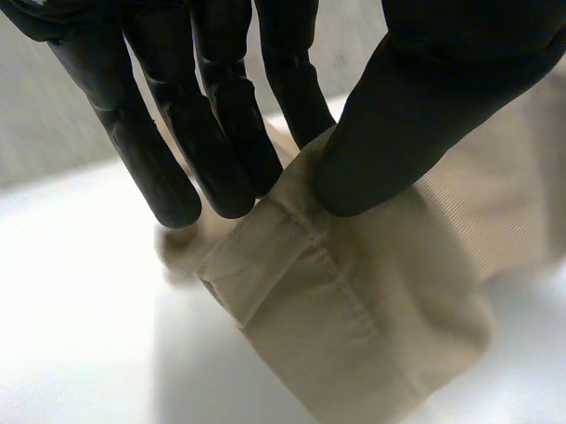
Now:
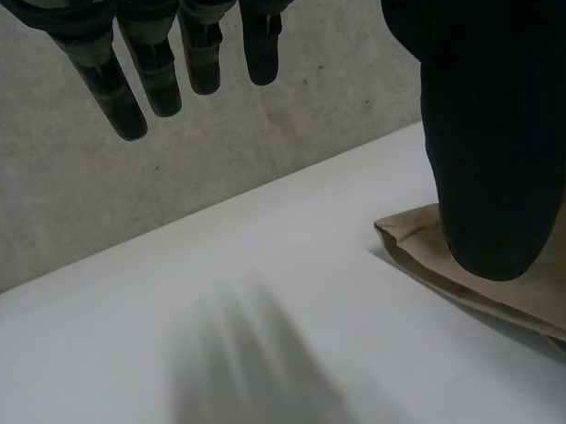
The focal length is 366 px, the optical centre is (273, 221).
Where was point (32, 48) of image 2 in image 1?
out of view
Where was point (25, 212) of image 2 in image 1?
out of view
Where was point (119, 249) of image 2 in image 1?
[83, 173]
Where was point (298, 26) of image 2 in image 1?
out of view
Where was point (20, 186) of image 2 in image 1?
out of view
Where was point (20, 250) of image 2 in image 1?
out of view
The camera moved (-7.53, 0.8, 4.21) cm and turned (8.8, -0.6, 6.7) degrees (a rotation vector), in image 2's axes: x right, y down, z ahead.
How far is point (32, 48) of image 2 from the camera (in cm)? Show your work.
Same point in image 1: out of view, so can't triangulate
Depth by eye ≈ 53.8 cm
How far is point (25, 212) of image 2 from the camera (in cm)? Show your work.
Same point in image 1: out of view, so can't triangulate
Depth by eye ≈ 58.9 cm
